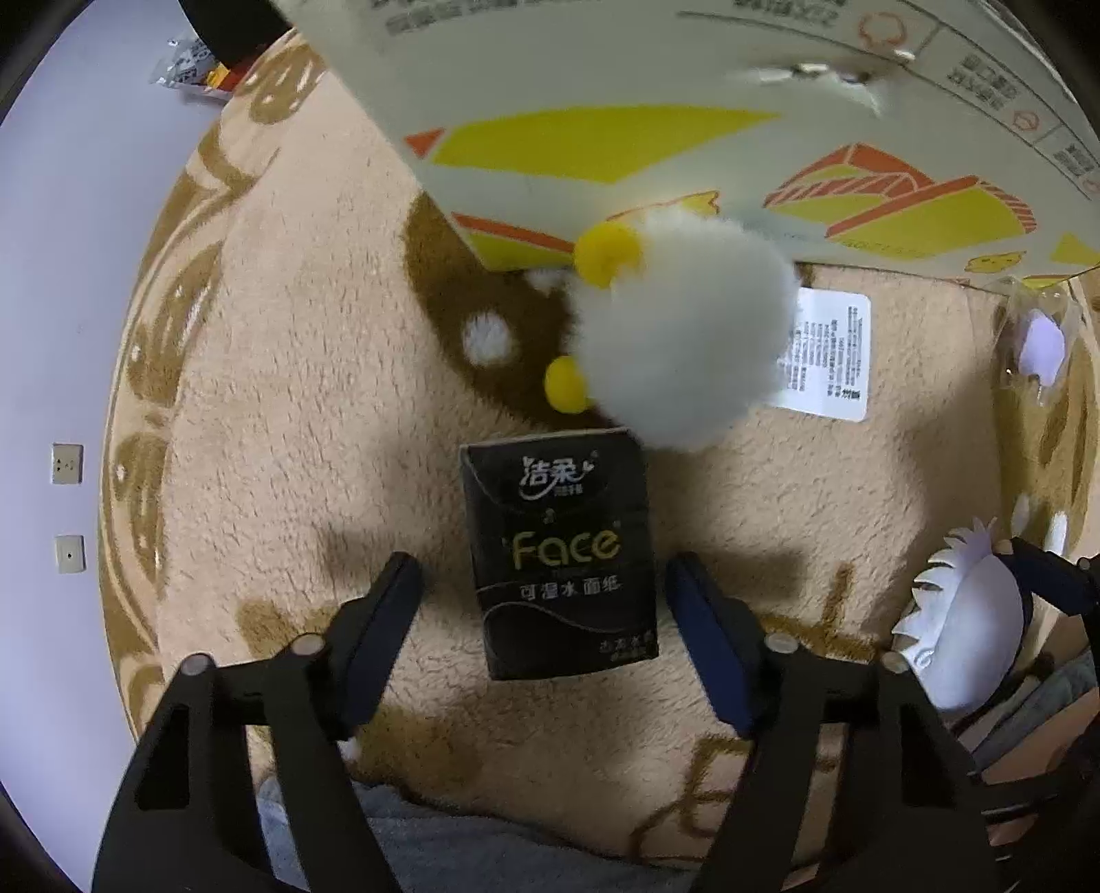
What gripper opening do I need for the box located at 555,510?
Options: 2 cm | 16 cm | 8 cm | 4 cm
4 cm
If I'm looking through this camera, how far away is the box located at 555,510?
Options: 3 cm | 10 cm | 6 cm
10 cm
